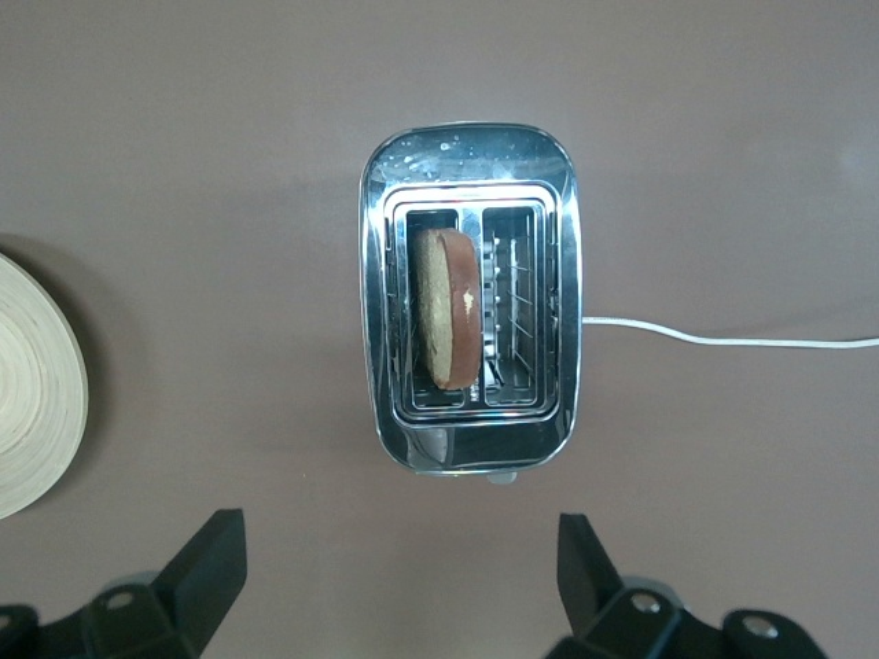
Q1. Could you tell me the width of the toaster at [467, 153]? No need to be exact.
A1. Roughly 16 cm.

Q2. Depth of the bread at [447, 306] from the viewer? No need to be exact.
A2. Roughly 33 cm.

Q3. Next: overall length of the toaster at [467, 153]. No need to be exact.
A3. Roughly 25 cm.

